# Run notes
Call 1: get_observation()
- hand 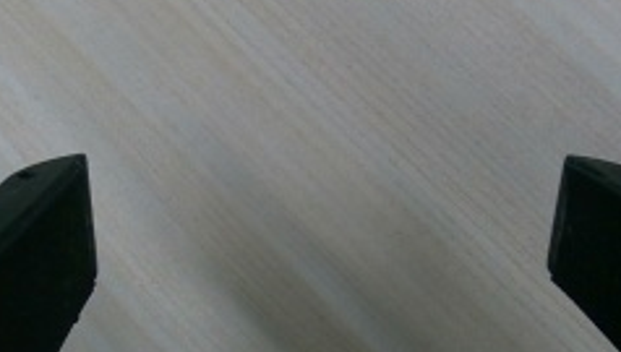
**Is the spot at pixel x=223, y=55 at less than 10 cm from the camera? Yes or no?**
no

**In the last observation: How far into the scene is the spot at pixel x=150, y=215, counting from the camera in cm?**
13.6 cm

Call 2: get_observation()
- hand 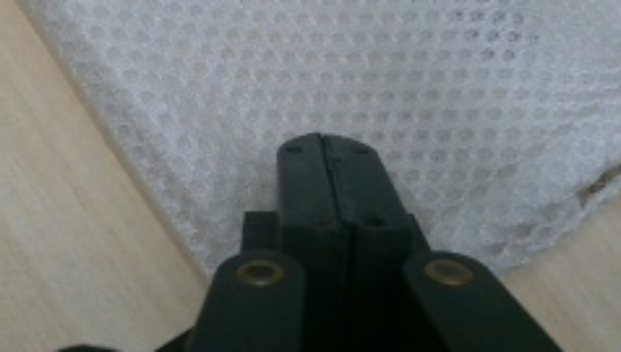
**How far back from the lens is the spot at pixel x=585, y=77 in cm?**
11.4 cm

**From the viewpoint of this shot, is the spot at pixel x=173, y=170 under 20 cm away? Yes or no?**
yes

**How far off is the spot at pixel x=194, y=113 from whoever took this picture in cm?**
10.3 cm

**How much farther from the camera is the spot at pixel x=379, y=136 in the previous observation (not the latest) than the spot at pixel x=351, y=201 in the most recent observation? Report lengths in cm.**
6.3 cm

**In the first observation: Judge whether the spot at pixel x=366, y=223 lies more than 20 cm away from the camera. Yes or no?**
no

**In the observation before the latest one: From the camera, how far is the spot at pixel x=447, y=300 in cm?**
13.5 cm

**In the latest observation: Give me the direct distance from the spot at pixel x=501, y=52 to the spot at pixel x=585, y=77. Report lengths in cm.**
1.8 cm

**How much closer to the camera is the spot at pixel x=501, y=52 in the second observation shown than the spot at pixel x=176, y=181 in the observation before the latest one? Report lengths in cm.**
2.5 cm

